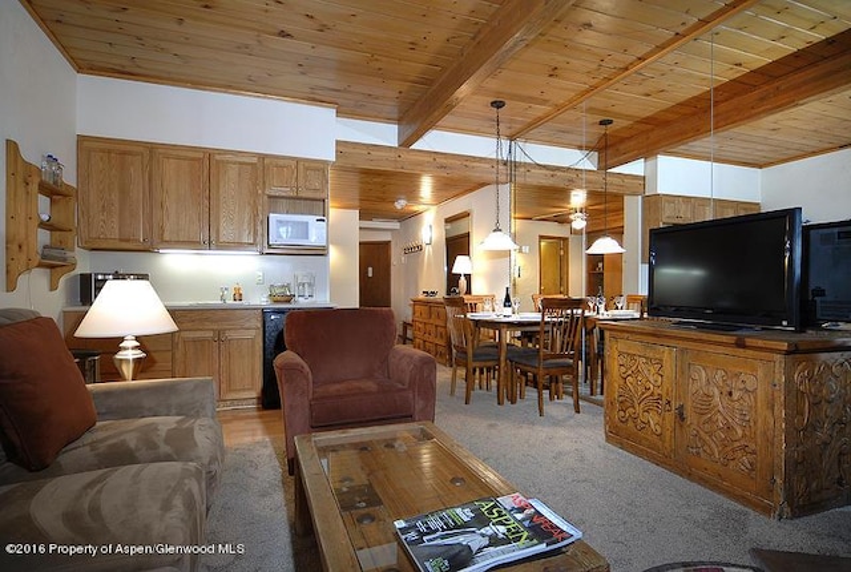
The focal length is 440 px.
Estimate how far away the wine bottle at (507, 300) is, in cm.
450.4
